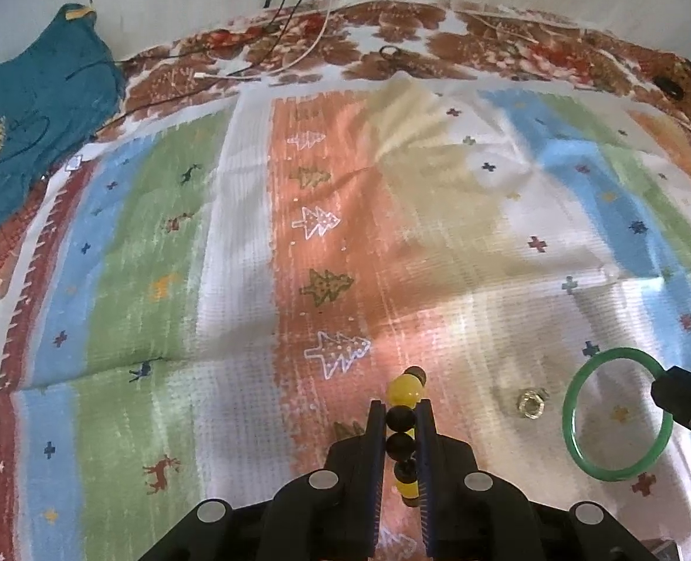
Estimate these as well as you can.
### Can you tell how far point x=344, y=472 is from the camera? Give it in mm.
79 mm.

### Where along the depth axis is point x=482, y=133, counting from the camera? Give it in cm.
Roughly 39.9 cm.

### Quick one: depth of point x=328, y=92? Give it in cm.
Close to 48.2 cm.

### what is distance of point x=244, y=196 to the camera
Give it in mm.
The depth is 348 mm.

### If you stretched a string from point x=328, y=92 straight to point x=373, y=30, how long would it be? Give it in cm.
Somewhere around 28.1 cm.

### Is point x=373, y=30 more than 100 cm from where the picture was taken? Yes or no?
No.

